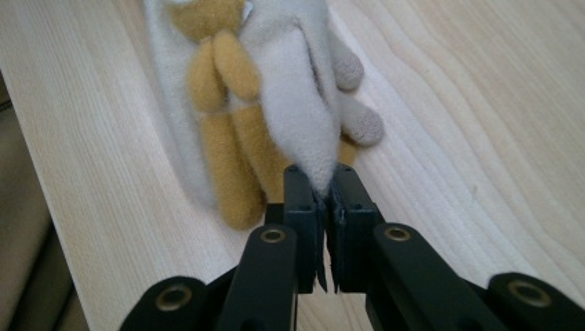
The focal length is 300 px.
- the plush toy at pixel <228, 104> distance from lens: 140 mm
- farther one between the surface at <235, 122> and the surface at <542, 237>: the surface at <542, 237>
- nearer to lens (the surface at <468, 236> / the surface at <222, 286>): the surface at <222, 286>
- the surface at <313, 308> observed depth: 157 mm
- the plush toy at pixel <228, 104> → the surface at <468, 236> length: 145 mm
